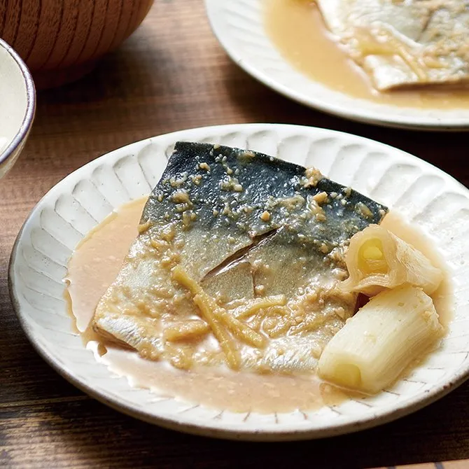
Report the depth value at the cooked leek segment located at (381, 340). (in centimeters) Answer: Close to 41.9 centimeters.
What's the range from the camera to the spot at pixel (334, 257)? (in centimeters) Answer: About 46.0 centimeters.
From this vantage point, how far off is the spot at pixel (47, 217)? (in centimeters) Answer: Roughly 48.5 centimeters from the viewpoint.
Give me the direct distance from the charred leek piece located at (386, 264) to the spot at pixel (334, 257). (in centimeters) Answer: They're about 3.2 centimeters apart.
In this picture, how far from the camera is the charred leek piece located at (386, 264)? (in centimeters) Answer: Maybe 43.4 centimeters.
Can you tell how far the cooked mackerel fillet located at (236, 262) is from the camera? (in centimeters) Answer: Approximately 46.1 centimeters.
